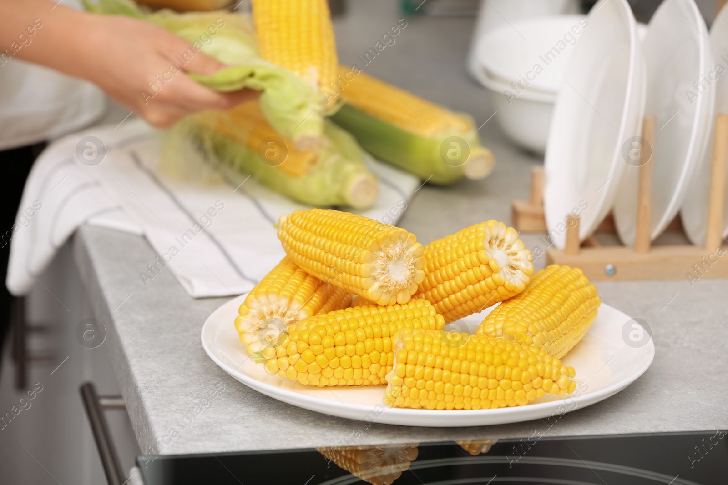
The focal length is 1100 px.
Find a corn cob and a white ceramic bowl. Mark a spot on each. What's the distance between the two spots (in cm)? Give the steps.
Corn cob: pixel (276, 156), depth ~ 98.7 cm
White ceramic bowl: pixel (529, 72), depth ~ 106.8 cm
Difference across the image ~ 25.5 cm
Depth difference = 106.8 - 98.7 = 8.1 cm
Straight-line distance = sqrt(difference across the image**2 + depth difference**2) = sqrt(25.5**2 + 8.1**2) = 26.8 cm
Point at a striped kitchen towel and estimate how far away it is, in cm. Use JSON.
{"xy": [160, 212], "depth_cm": 95.8}
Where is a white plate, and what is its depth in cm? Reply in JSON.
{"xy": [362, 403], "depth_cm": 65.6}
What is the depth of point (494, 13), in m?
1.337
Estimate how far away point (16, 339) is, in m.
1.185
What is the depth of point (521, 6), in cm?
132.4
